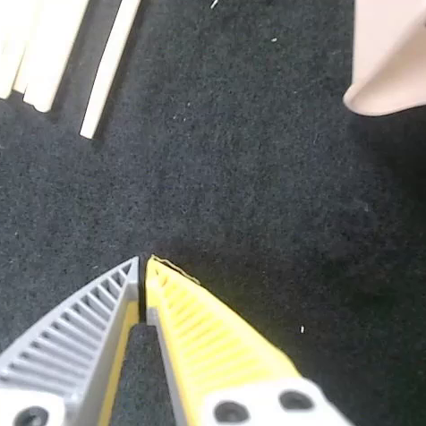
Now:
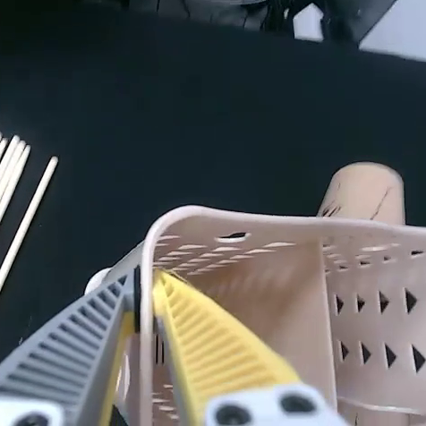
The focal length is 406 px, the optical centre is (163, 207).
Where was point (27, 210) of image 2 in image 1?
out of view
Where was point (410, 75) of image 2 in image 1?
out of view
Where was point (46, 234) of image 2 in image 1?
out of view
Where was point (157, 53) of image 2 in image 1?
out of view
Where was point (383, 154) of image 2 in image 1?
out of view
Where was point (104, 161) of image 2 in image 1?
out of view
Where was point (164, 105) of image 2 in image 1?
out of view
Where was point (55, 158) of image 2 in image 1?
out of view
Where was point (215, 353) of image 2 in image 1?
moved
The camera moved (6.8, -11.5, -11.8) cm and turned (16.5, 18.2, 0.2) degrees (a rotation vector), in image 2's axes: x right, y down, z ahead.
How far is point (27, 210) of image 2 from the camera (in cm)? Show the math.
In image 1: out of view, so can't triangulate
Depth ≈ 30.6 cm
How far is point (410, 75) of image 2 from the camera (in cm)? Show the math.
In image 1: out of view, so can't triangulate
Depth ≈ 44.7 cm
